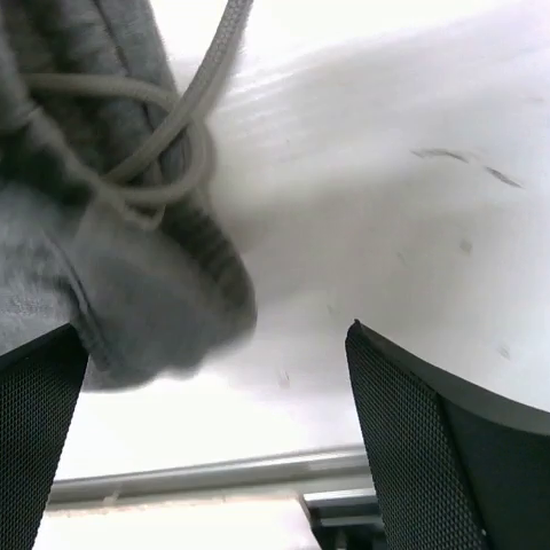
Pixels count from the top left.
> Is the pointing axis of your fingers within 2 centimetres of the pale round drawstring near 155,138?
no
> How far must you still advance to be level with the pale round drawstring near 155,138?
approx. 4.6 centimetres
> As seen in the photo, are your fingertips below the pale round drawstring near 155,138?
yes
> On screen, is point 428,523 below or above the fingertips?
below
